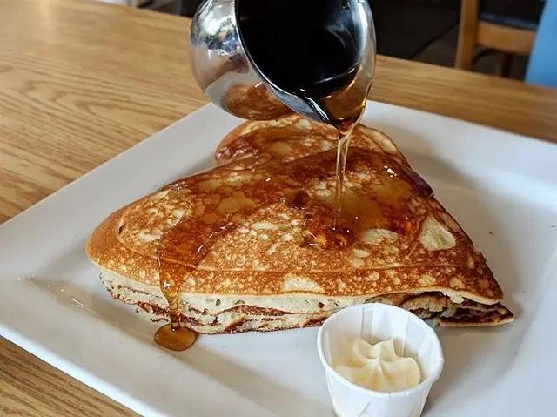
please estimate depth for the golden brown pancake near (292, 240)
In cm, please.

42.6 cm

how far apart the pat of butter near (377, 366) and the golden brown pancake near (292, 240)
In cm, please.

7.3 cm

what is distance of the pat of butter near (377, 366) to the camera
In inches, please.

14.9 in

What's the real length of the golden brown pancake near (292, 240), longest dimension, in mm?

164 mm

